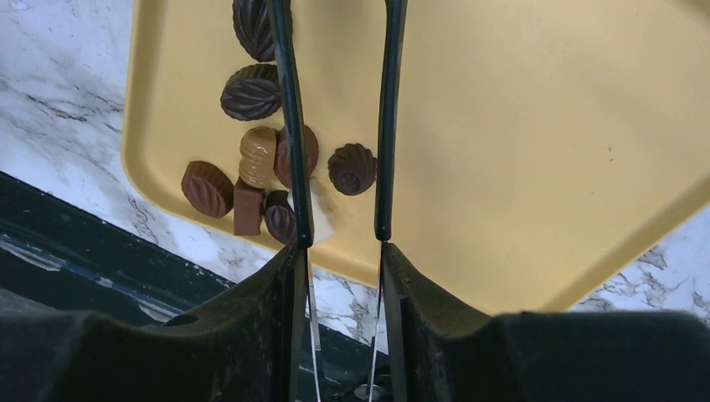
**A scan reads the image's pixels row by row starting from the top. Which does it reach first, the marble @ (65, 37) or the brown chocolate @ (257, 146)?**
the marble

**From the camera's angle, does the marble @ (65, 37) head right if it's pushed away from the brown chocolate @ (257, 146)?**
no

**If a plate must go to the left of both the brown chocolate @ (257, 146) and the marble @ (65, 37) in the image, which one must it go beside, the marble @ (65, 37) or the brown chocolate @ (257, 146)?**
the marble

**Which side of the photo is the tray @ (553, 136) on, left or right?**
right

